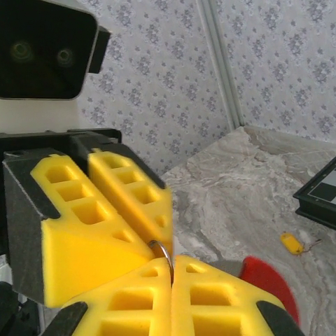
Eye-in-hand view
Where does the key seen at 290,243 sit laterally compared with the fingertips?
Close to 204 mm to the right.
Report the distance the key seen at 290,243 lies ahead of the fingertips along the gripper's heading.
288 mm along the approach axis.
